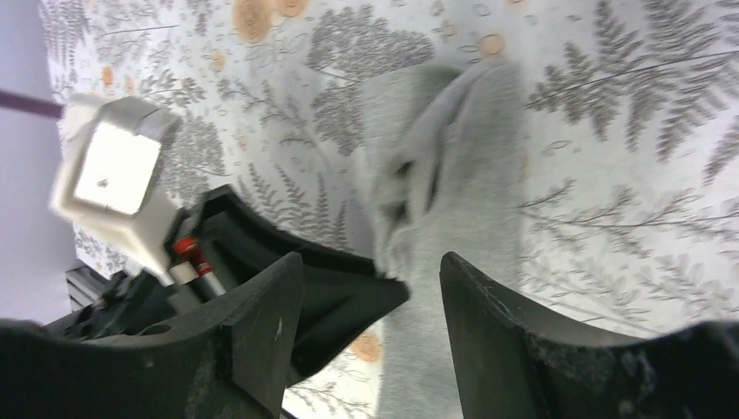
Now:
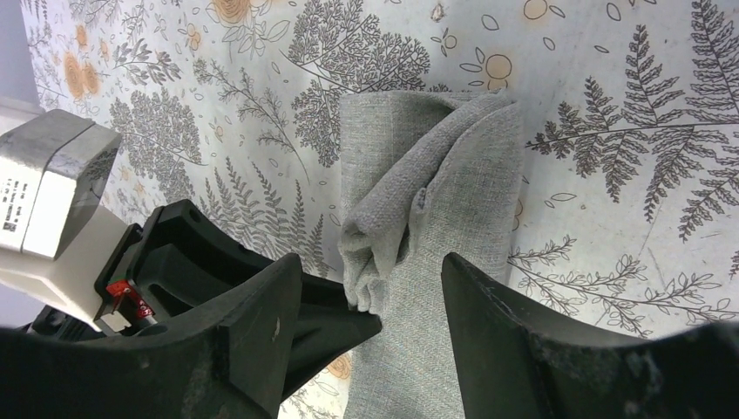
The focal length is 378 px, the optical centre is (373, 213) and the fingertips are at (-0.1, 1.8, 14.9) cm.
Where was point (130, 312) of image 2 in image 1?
[195, 266]
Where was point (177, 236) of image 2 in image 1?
[227, 208]
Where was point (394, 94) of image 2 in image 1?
[411, 69]
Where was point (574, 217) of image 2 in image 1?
[571, 161]
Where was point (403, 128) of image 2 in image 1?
[420, 97]
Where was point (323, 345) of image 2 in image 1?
[357, 313]
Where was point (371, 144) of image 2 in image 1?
[392, 116]
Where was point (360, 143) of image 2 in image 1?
[382, 117]
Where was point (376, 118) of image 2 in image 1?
[395, 92]
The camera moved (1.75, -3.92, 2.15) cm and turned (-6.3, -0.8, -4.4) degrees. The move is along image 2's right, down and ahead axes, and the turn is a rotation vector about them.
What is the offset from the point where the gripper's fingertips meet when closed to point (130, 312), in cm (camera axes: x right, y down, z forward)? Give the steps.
Same point in image 1: (195, 266)
Lens distortion: small
Without the rotation = (195, 266) rotated by (6.3, 0.8, 4.4) degrees = (201, 211)
Parallax in y = 211 − 312 = -101 px
Pixels from centre = 211 − 213 = -2 px
Depth = (focal length × move down − pixels from centre × move ahead) / parallax = (378 × (-3.92) − (-2) × 2.15) / (-101) = (-1481.76 − (-4.3)) / (-101) = -1477.46 / (-101) = 14.6 cm
Right of the camera ≈ -9.5 cm
Down from the camera ≈ 3.9 cm
Offset = (right, down, depth) − fingertips = (-9.5, 3.9, 14.6) − (-0.1, 1.8, 14.9) = (-9.4, 2.1, -0.3) cm
Is that point where the fingertips would close? no
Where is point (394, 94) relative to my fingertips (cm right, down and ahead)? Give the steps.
Same point in image 1: (411, 69)
Lens distortion: small
Without the rotation = (411, 69) rotated by (6.3, 0.8, 4.4) degrees = (432, 23)
Parallax in y = 23 − 94 = -71 px
Pixels from centre = 23 − 213 = -190 px
Depth = (focal length × move down − pixels from centre × move ahead) / parallax = (378 × (-3.92) − (-190) × 2.15) / (-71) = (-1481.76 − (-408.5)) / (-71) = -1073.26 / (-71) = 15.1 cm
Right of the camera = (x − centre x) × depth / focal length = (394 − 373) × 15.1 / 378 = 0.8 cm
Down from the camera = (y − centre y) × depth / focal length = (94 − 213) × 15.1 / 378 = -4.8 cm
Offset = (right, down, depth) − fingertips = (0.8, -4.8, 15.1) − (-0.1, 1.8, 14.9) = (0.9, -6.6, 0.2) cm
Is that point where the fingertips would close? no
